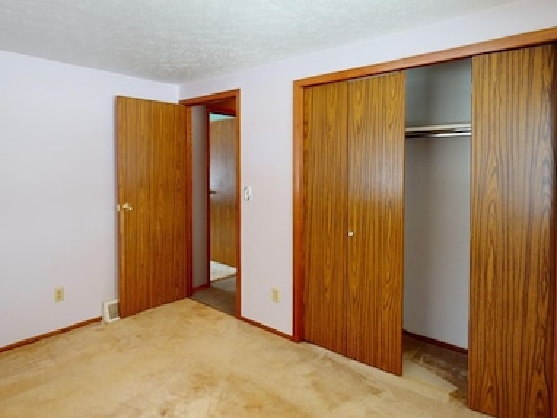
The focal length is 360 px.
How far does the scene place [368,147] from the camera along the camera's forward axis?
2497 millimetres

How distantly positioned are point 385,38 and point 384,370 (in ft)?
7.13

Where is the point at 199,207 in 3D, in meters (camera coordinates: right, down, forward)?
(-0.93, -0.03, 4.00)

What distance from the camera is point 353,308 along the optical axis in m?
2.69

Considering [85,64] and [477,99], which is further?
[85,64]

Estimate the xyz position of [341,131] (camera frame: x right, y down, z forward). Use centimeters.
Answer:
(42, -56, 260)

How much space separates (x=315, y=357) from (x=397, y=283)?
31.5 inches

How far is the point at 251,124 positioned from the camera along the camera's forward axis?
3023 millimetres

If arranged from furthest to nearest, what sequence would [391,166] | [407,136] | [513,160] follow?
[407,136] → [391,166] → [513,160]

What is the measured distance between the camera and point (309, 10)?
6.21ft

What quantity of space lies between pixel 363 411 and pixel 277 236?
1.28 meters

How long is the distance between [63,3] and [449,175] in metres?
2.76

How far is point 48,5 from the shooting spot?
1.62 meters

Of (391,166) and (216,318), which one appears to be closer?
(391,166)

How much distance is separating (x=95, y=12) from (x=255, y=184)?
174cm

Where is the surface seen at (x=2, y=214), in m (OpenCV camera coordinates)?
(-2.05, 0.04, 2.41)

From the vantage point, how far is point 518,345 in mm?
2156

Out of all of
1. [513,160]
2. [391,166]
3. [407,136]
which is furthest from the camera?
[407,136]

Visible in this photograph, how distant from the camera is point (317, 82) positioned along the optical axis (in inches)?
104

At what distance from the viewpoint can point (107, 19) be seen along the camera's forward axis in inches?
72.4

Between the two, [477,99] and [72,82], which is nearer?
[477,99]

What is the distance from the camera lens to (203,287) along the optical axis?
4.14 metres

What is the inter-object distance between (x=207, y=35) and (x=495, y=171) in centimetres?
183
